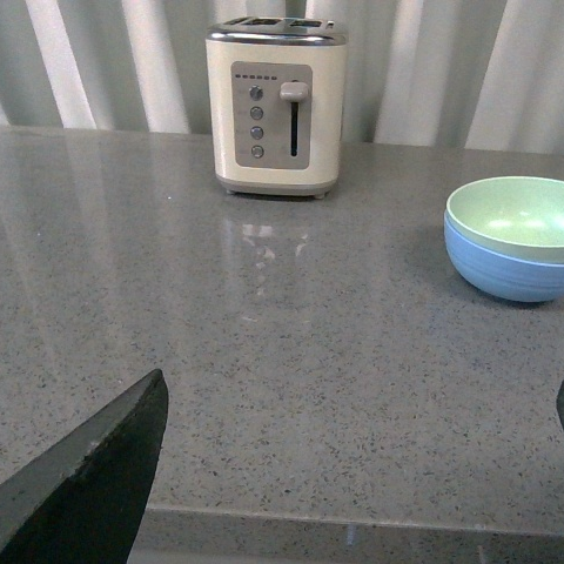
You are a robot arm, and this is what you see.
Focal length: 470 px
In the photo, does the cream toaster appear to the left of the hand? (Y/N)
Y.
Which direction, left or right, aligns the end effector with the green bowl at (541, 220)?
Right.
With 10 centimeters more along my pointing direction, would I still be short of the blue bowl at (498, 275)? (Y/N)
Y.
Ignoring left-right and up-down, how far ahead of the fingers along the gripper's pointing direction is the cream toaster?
44.2 centimeters.
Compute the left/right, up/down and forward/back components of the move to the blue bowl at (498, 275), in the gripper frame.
Right 13.3 centimeters, down 10.1 centimeters, forward 23.9 centimeters.
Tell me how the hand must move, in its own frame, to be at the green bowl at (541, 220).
Right 20.4 centimeters, down 9.4 centimeters, forward 33.4 centimeters.
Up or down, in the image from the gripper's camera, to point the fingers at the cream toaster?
Up.
